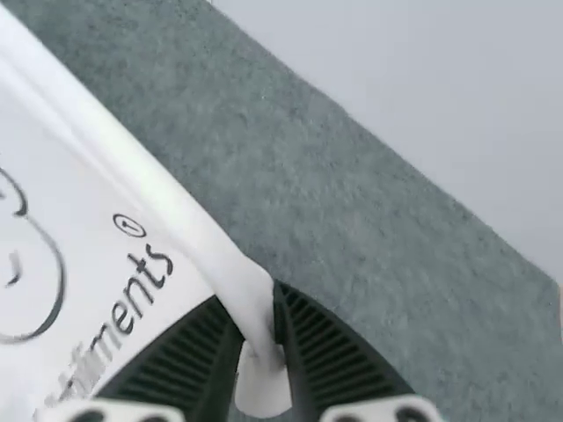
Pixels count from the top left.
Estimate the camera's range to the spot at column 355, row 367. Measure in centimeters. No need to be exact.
~9 centimeters.
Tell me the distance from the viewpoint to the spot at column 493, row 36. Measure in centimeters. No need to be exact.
~35 centimeters.
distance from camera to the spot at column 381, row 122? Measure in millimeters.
~448 millimeters.
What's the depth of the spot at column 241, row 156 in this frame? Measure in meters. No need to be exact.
~0.33 meters.
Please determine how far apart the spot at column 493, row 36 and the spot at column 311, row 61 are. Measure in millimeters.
~171 millimeters.
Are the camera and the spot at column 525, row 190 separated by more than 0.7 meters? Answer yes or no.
No.
